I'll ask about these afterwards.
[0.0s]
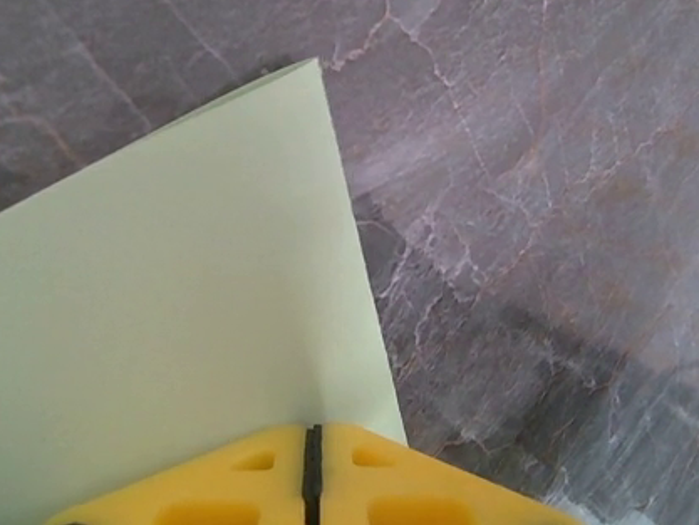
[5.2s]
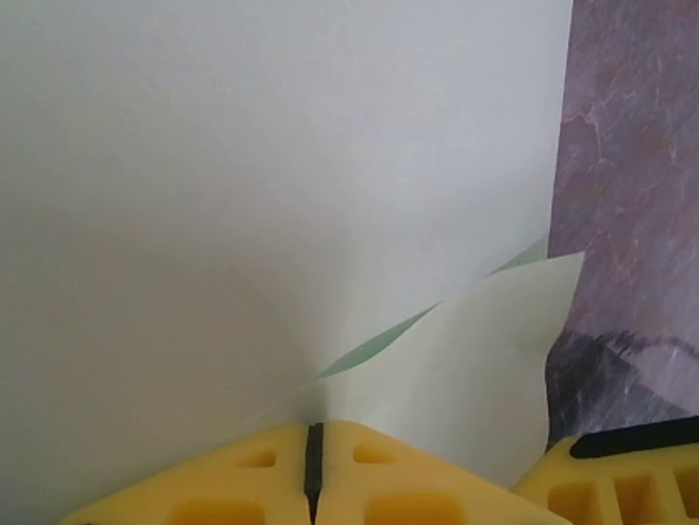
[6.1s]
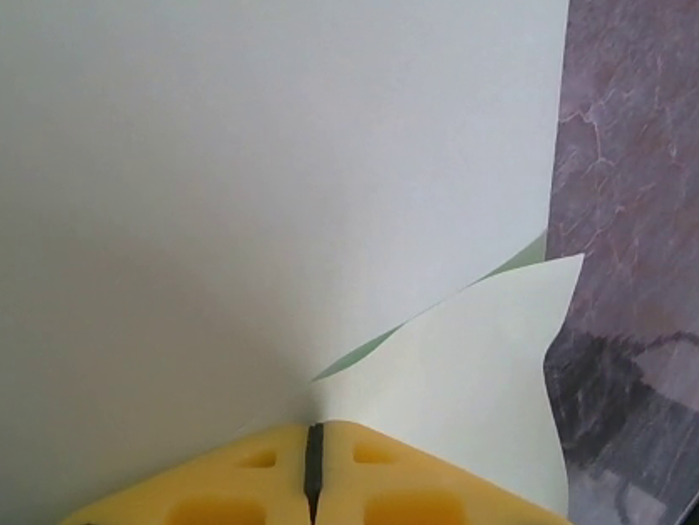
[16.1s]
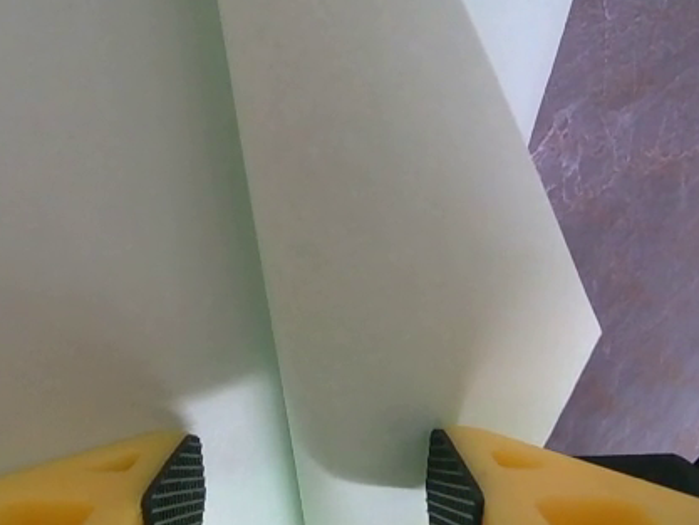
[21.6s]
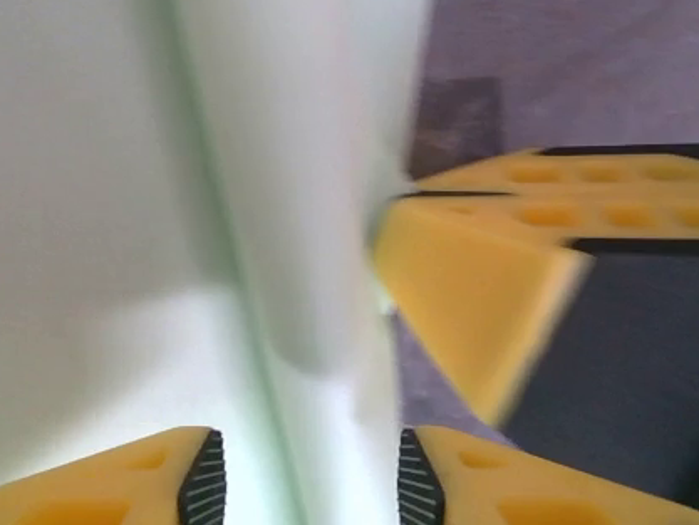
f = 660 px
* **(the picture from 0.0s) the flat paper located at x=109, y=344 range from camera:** 6.6 centimetres
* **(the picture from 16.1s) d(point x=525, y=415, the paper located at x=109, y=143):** 8.9 centimetres
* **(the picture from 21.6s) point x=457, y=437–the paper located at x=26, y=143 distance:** 6.7 centimetres
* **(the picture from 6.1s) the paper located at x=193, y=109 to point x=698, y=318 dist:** 21.6 centimetres
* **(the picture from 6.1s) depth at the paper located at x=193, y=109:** 6.2 centimetres
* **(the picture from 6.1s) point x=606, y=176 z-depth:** 13.7 centimetres
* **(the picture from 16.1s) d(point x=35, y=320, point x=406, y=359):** 5.6 centimetres
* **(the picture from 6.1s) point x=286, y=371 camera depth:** 8.7 centimetres
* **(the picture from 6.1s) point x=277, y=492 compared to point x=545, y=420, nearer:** Point x=277, y=492
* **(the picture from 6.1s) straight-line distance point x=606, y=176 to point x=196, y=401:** 9.8 centimetres
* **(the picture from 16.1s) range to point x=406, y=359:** 10.5 centimetres
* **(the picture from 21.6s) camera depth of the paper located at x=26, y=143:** 8.0 centimetres
